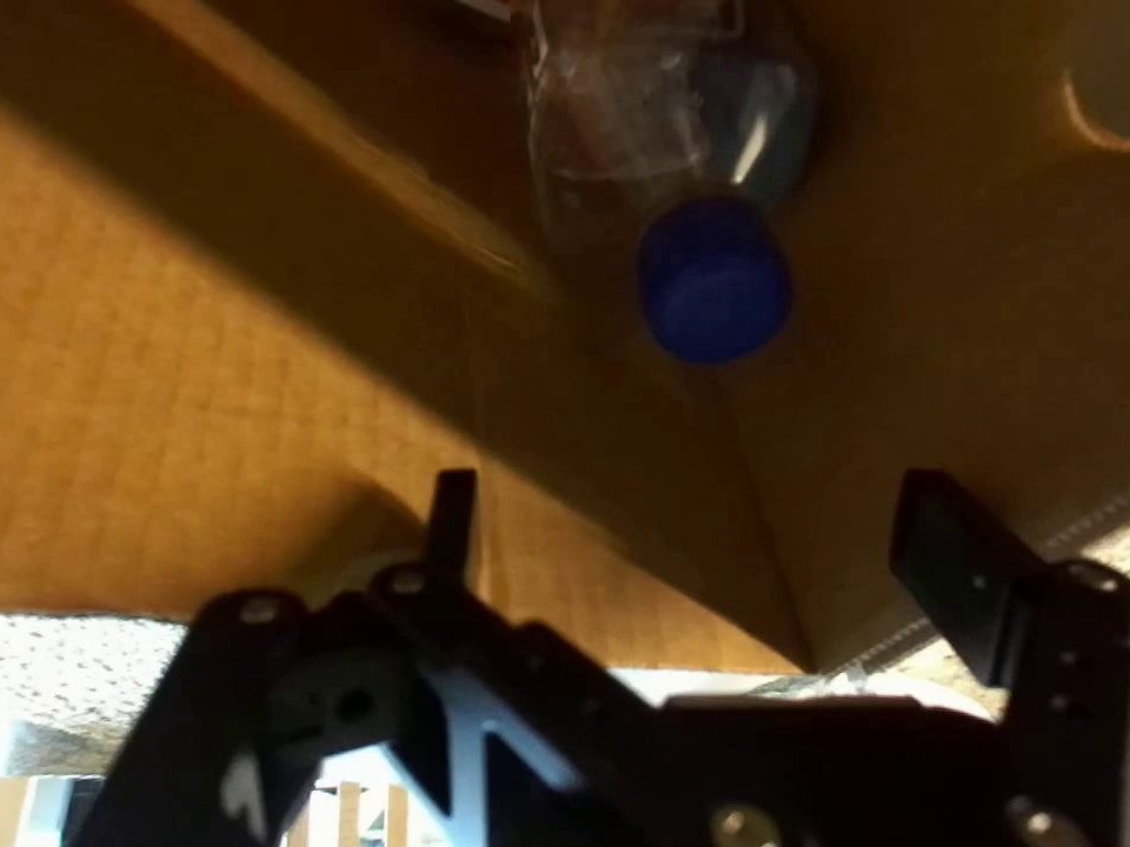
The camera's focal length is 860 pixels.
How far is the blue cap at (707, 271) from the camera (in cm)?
19.1
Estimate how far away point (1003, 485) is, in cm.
15.5
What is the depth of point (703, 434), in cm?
20.8
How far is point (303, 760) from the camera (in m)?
0.113
